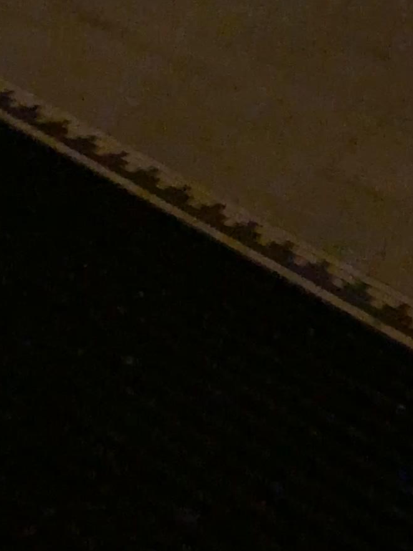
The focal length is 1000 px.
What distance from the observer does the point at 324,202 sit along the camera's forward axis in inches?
74.0

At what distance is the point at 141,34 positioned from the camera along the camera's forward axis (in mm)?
2229

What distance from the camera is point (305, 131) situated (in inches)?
79.8

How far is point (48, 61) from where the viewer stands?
7.02 ft

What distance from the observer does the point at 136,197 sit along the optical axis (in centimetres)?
187

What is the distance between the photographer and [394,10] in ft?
7.70

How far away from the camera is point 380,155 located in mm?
1987
